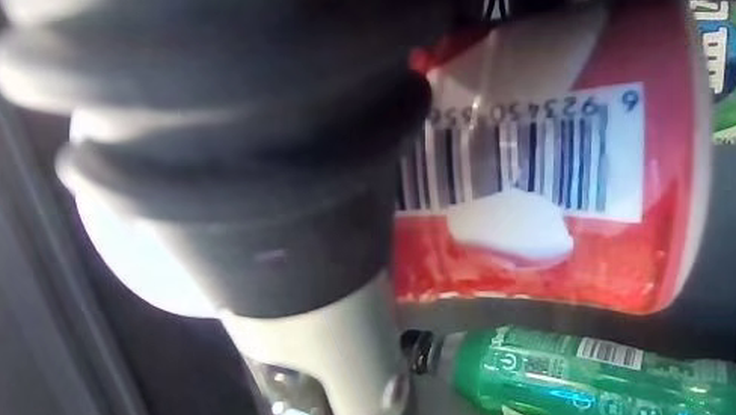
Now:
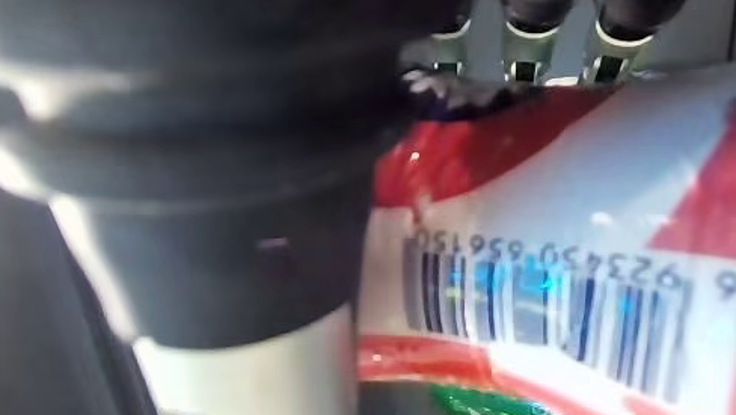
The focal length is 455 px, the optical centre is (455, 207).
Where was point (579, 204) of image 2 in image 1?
moved
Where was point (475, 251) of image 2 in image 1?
moved
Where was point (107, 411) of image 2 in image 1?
out of view
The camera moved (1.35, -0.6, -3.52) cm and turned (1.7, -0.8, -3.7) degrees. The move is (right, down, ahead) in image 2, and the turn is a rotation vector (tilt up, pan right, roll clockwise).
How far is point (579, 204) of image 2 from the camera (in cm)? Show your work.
Match in image 1: it moved, so can't triangulate
Estimated depth ≈ 7.9 cm
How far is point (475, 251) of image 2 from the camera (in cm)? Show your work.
Match in image 1: it moved, so can't triangulate
Estimated depth ≈ 8.5 cm
